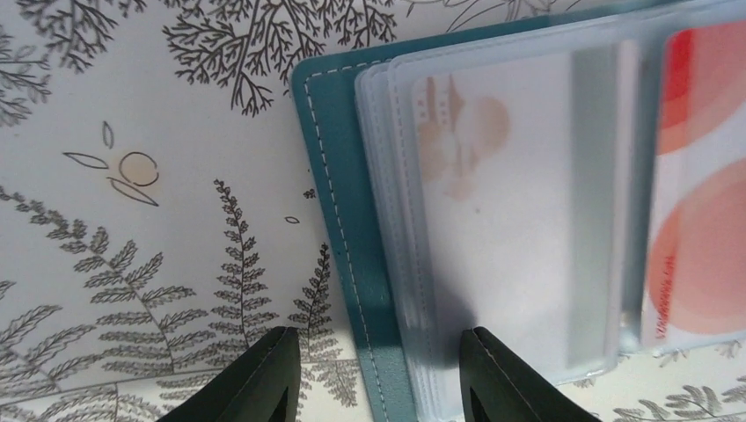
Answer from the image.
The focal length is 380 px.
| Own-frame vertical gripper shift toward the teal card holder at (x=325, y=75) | Up |
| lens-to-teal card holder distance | 3 inches |
